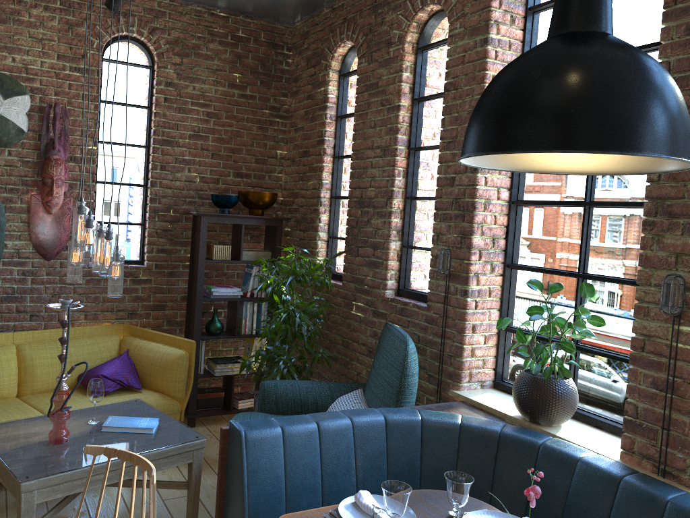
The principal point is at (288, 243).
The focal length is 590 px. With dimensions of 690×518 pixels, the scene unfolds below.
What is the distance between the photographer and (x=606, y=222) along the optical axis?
108 inches

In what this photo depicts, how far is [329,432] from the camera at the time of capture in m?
2.54

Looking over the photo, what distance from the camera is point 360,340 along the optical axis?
13.2 feet

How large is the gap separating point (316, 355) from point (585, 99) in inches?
110

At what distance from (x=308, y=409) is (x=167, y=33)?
120 inches

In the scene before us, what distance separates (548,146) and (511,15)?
7.26ft

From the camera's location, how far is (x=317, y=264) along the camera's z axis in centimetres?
399

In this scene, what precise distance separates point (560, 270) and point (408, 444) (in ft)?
3.81

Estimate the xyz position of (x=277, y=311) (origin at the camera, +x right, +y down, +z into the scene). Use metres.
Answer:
(-0.07, 0.44, 3.86)

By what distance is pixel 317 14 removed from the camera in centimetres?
472

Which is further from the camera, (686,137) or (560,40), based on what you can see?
(560,40)

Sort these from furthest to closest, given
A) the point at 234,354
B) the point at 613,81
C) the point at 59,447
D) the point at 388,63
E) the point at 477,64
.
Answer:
the point at 234,354
the point at 388,63
the point at 477,64
the point at 59,447
the point at 613,81

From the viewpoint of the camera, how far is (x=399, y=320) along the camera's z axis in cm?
362

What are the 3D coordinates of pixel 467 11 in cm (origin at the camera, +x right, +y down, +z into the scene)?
(96, -125, 320)

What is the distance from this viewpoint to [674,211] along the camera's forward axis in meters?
2.19

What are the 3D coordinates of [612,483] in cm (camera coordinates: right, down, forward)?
(120, 88, 219)

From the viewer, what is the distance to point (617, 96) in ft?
4.02

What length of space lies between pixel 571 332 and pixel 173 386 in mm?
2566

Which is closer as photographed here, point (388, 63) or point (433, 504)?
point (433, 504)

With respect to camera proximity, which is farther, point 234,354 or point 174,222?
point 234,354

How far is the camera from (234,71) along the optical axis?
490cm

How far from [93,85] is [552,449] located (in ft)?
12.5

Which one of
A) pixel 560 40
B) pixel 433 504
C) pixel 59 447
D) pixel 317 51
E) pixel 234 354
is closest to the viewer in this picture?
pixel 560 40
